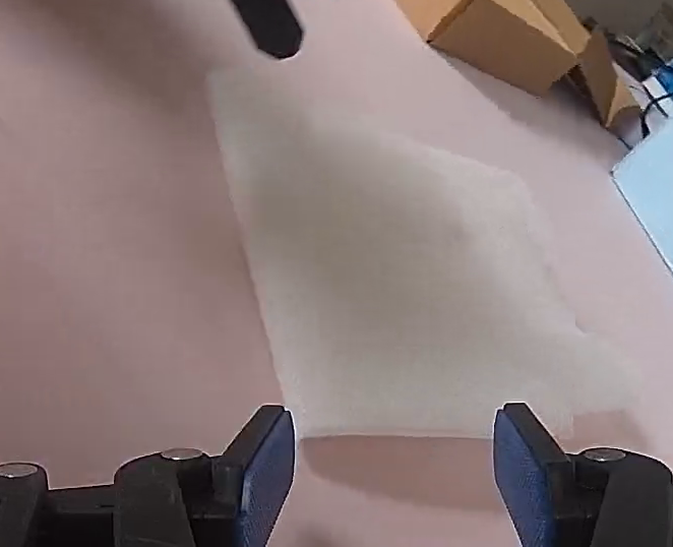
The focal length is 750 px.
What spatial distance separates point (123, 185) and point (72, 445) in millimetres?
80

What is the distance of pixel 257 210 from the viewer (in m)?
0.23

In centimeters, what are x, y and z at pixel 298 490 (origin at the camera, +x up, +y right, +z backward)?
(-5.1, -0.9, -17.4)

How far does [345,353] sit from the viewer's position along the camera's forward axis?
21.8cm

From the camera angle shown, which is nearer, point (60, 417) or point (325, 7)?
point (60, 417)

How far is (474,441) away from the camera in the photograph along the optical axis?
0.752 ft

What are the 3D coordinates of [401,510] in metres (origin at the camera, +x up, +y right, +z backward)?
(-0.062, 0.016, -0.190)

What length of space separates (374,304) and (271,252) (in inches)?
1.54

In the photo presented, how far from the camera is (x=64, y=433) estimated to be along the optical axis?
0.479ft

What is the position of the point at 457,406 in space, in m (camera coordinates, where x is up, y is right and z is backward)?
(-0.042, 0.038, -0.235)

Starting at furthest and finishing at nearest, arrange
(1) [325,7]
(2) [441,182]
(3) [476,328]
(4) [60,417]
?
(1) [325,7]
(2) [441,182]
(3) [476,328]
(4) [60,417]

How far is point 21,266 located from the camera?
6.43 inches

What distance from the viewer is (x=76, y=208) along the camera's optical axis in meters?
0.18

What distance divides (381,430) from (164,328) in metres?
0.07

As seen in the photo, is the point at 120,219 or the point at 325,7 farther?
the point at 325,7

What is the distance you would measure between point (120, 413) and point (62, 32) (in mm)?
131

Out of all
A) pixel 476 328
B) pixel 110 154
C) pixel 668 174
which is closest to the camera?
pixel 110 154

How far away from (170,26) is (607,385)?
23.4cm

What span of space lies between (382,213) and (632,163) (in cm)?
38.2

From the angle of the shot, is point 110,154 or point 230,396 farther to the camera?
point 110,154

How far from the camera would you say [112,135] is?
210 millimetres

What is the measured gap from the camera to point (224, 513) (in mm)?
97

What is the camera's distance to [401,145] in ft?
1.07
